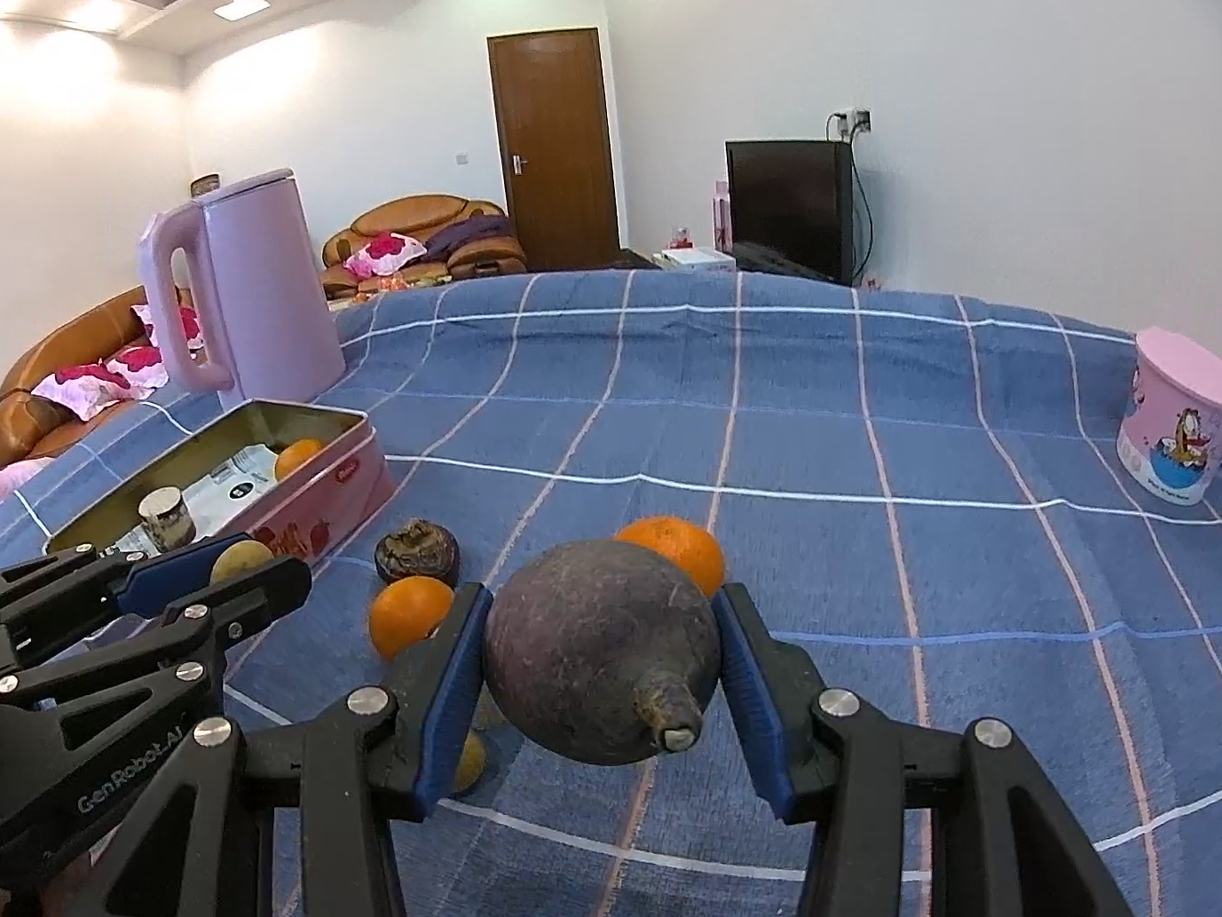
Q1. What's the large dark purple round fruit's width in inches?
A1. about 1.7 inches

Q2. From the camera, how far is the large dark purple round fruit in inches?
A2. about 3.5 inches

